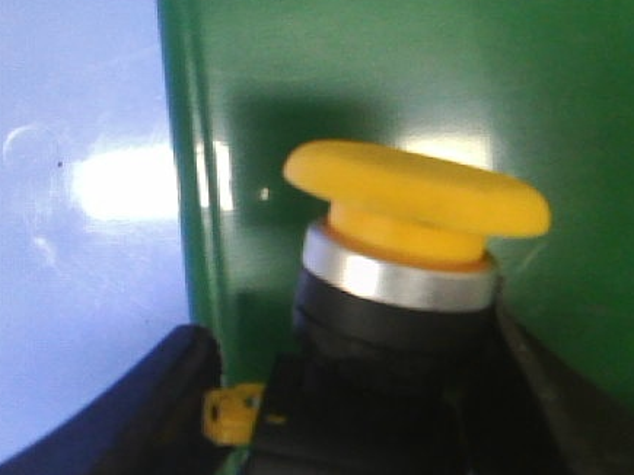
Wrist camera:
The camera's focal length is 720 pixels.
- The yellow-capped push button at (408,209) sideways from the fingers: how far, in metres?
- 0.010 m right.
